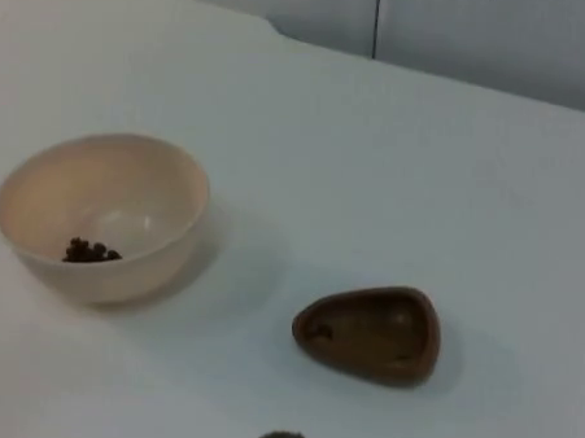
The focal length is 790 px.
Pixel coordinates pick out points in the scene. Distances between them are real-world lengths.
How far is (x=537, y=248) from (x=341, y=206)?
0.15m

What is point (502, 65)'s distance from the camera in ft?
2.59

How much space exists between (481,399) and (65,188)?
331 mm

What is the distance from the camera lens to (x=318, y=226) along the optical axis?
615 millimetres

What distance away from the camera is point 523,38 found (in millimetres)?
765

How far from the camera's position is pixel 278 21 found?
0.89 m

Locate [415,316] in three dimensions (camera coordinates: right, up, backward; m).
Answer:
(0.080, -0.064, -0.514)

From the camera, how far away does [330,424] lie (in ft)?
1.55

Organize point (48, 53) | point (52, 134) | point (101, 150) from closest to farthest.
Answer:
point (101, 150), point (52, 134), point (48, 53)

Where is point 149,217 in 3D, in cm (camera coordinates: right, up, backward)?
(-11.0, 0.2, -60.7)

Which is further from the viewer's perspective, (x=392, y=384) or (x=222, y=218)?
(x=222, y=218)

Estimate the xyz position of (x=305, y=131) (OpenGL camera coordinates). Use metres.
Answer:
(0.012, 0.078, -0.717)

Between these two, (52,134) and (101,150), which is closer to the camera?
(101,150)

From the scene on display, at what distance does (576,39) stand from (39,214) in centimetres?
49.7

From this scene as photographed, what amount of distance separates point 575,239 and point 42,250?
1.287 feet

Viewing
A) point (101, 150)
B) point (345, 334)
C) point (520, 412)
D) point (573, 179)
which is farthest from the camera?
point (573, 179)

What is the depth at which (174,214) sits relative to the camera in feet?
1.95

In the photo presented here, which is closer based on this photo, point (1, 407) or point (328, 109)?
point (1, 407)

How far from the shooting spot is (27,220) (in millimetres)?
558

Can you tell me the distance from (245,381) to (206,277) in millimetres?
101

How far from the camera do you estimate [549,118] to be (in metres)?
0.73

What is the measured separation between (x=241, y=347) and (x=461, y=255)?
0.18 meters

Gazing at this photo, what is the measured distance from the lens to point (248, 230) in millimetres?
612
